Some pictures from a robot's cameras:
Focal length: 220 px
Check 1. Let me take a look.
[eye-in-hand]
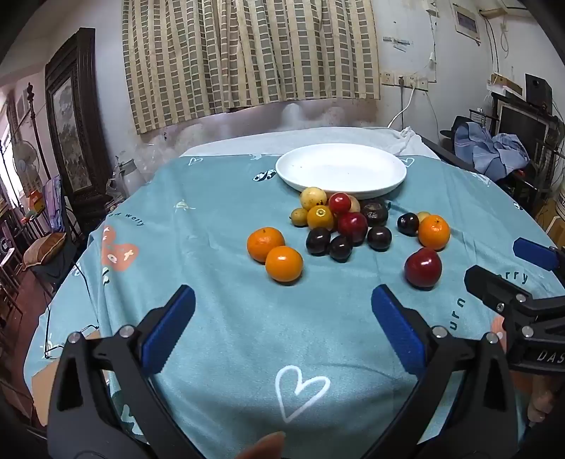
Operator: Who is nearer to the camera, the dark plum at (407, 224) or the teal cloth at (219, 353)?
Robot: the teal cloth
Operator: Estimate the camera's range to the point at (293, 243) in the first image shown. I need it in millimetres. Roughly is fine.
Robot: 279 millimetres
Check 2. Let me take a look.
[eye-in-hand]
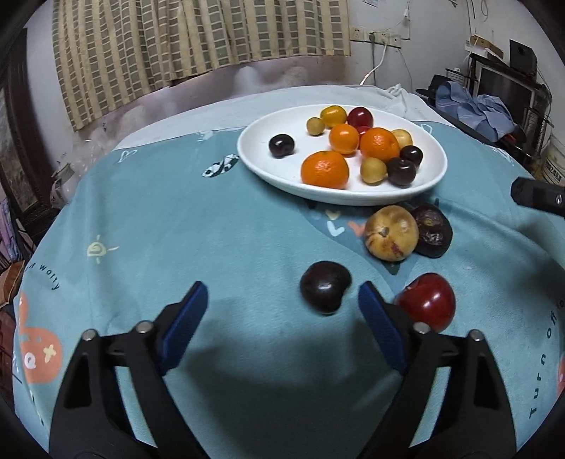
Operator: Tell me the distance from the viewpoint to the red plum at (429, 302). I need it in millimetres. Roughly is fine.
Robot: 93 millimetres
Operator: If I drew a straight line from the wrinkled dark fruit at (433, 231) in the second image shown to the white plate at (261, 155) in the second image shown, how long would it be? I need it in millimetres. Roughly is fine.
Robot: 205 millimetres
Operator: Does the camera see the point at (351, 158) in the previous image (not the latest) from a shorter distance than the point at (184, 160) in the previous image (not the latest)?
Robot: yes
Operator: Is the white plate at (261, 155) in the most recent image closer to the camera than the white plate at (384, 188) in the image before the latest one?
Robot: yes
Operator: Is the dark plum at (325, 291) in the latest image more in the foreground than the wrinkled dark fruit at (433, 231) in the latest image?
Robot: yes
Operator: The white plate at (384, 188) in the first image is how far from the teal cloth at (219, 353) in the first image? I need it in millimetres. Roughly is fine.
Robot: 304 millimetres
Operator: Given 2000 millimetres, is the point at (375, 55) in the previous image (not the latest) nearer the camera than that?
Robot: yes
